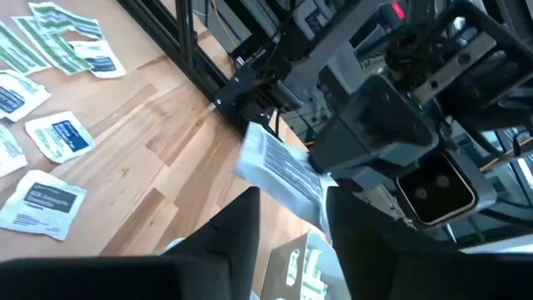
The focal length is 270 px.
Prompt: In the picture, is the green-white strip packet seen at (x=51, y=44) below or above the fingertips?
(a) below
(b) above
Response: b

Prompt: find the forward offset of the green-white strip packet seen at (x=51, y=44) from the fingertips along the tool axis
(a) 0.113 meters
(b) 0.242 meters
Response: b

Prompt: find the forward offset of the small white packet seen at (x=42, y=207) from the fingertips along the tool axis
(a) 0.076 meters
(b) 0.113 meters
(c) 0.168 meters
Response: b

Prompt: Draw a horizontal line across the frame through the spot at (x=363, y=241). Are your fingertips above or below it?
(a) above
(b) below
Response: a

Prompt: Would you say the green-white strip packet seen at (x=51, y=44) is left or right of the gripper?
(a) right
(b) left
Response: b

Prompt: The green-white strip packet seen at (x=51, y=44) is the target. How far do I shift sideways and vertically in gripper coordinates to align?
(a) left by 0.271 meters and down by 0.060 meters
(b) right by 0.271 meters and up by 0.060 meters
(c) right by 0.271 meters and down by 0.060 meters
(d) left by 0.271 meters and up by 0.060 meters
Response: d

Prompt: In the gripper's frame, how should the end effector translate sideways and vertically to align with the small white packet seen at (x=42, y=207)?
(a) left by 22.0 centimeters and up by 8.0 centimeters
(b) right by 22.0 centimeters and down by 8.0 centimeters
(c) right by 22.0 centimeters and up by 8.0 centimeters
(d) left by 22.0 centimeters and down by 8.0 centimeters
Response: d

